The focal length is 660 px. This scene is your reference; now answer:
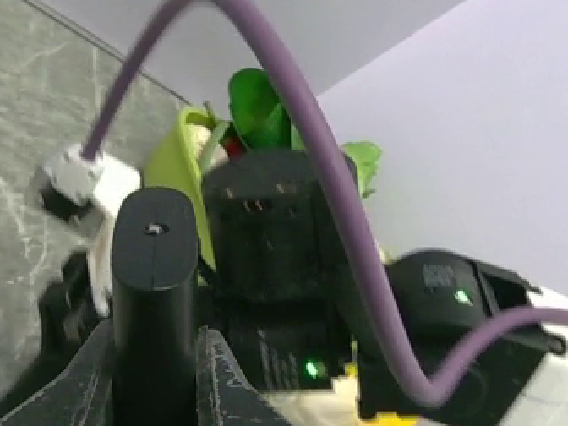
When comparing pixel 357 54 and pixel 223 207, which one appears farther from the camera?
pixel 357 54

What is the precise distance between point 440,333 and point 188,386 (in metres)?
0.204

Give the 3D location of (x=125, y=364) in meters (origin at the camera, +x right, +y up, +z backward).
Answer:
(-0.025, -0.024, -0.100)

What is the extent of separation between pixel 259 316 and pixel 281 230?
0.052 m

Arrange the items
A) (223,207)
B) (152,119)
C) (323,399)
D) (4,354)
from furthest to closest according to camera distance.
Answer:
(152,119) → (323,399) → (4,354) → (223,207)

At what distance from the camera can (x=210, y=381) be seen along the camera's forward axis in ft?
0.347

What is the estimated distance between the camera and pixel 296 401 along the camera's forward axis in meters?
0.625

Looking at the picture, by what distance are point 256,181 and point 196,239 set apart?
178mm

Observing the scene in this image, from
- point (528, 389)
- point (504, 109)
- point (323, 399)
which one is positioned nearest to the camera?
point (528, 389)

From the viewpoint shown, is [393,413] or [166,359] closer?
[166,359]

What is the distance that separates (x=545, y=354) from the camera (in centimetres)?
29.6

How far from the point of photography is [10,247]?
18.38 inches

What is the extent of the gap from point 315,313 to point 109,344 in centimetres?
20.0

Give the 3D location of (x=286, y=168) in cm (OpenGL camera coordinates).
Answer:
(0.0, 1.9, -29.6)

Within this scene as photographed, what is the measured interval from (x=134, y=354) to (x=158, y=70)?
83.6cm

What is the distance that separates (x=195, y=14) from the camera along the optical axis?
2.734 ft

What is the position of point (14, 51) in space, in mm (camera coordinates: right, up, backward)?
(-256, 154, -612)

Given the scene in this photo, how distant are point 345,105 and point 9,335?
0.706 metres

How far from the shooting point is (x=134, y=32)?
2.687 ft

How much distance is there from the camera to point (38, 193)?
0.299 metres

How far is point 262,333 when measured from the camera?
1.032 feet

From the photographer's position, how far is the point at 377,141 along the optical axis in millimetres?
990

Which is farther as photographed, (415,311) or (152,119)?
(152,119)
